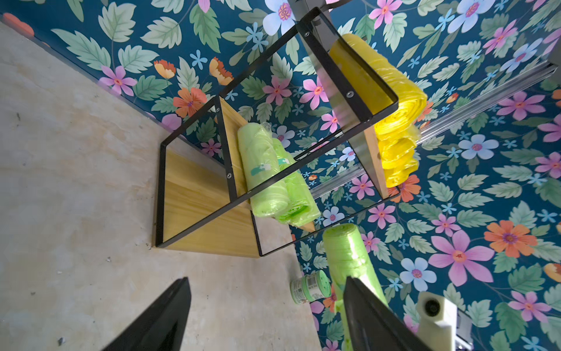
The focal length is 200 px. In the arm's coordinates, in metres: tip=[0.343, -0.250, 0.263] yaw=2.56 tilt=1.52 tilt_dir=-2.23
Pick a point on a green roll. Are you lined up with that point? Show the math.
Green roll: at (269, 202)
Where the gripper would land if it went straight down: below the image
Offset right in the image ~ 0.052 m
Offset up in the image ~ 0.142 m
Image right, in the arm's axes = (cos(yaw), sin(yaw)) = (cos(2.56), sin(2.56)) = (-0.836, 0.549)
Image up, in the arm's axes = (-sin(yaw), cos(yaw)) = (-0.549, -0.836)
Move = offset right * image right + offset up * image up = 0.052 * (-0.836, 0.549) + 0.142 * (-0.549, -0.836) = (-0.121, -0.090) m
Target = tip + move = (0.343, -0.250) + (-0.121, -0.090) = (0.222, -0.340) m
Length of the move = sqrt((-0.121)**2 + (-0.090)**2) = 0.151 m
Lined up (within 0.02 m)? 0.151 >= 0.02, so no
